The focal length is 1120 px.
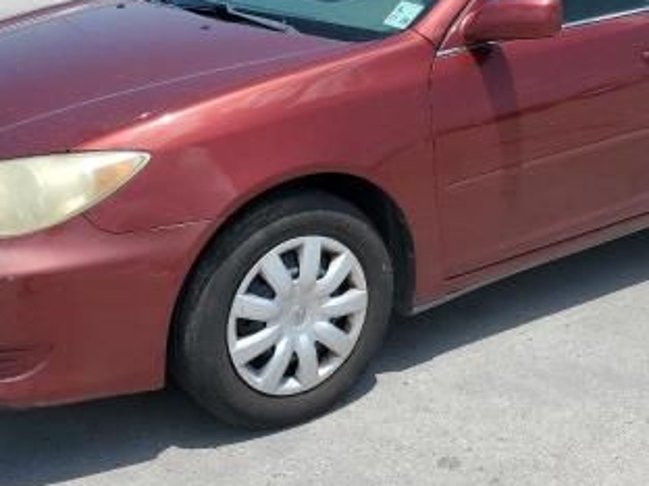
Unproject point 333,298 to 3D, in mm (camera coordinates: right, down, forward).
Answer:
(28, 161, 3306)

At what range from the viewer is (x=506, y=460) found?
10.5 ft

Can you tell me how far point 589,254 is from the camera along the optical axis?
473cm

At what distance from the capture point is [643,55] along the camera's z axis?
3.84 metres

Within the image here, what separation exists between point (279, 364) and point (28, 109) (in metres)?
1.01

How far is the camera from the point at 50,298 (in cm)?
283

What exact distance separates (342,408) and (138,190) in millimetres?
1052

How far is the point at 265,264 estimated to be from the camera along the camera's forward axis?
3.12 metres

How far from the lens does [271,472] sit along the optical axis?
10.4ft

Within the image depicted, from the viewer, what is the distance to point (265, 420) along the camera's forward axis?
3295 mm

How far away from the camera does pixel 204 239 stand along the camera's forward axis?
9.77ft

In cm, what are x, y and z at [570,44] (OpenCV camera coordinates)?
(82, -66, 365)

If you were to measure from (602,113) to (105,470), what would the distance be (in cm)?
197

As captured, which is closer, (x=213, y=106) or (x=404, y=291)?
(x=213, y=106)

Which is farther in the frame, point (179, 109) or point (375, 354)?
point (375, 354)

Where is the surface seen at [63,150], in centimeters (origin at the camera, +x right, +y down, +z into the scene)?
(-67, -24, 288)

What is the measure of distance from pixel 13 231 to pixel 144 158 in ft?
1.20

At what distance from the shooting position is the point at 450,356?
3.83 m

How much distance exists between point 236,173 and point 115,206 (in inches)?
13.0

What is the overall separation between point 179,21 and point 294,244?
1.04 meters

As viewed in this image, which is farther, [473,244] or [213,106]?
[473,244]
